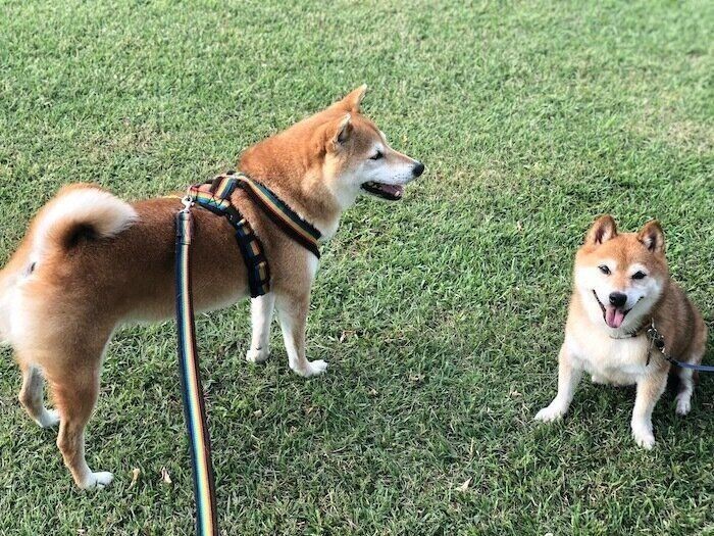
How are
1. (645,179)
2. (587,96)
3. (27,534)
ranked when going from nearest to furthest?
1. (27,534)
2. (645,179)
3. (587,96)

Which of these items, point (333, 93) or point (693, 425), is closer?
point (693, 425)

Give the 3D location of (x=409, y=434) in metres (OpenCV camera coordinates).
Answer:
(0.27, 0.84, 3.05)

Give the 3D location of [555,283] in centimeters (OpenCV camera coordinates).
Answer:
(127, 10, 384)

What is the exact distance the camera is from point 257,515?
8.83 ft

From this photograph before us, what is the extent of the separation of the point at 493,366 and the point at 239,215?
1653mm

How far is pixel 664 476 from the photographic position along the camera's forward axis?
2.86 meters

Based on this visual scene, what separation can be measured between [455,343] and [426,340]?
6.5 inches

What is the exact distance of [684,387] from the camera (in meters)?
3.12

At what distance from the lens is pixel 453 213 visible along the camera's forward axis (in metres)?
4.32

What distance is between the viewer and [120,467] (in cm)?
281

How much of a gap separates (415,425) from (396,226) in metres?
1.52

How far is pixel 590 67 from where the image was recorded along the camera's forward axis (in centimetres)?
591

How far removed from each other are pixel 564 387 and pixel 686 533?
31.4 inches

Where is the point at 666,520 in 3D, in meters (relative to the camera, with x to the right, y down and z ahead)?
(1.39, 1.14, 2.71)

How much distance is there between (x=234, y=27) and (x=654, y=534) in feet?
17.9

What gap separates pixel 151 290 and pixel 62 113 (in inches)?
122

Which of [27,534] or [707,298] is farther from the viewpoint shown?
[707,298]

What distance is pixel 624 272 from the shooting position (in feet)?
8.80

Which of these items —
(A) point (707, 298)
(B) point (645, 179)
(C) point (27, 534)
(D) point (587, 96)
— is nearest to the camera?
(C) point (27, 534)

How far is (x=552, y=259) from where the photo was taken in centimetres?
400

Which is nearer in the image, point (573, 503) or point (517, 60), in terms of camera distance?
point (573, 503)

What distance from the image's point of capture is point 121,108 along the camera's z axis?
4918 millimetres
